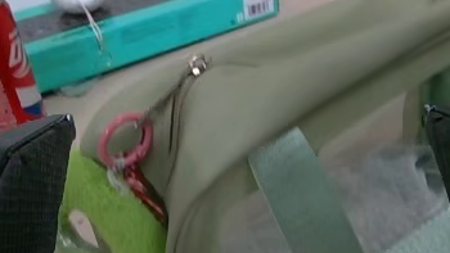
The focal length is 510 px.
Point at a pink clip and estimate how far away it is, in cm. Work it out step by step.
Pixel: (135, 157)
Opposite edges: (104, 163), (147, 121)
Size in pixels = sqrt((147 - 104)^2 + (163 - 121)^2) = 60 px
Real size: about 2.1 cm
Distance = focal length * real size / size in pixels = 510 * 2.1 / 60 = 17.9 cm
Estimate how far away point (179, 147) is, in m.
0.173
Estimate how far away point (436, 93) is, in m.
0.248
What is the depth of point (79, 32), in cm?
52.0
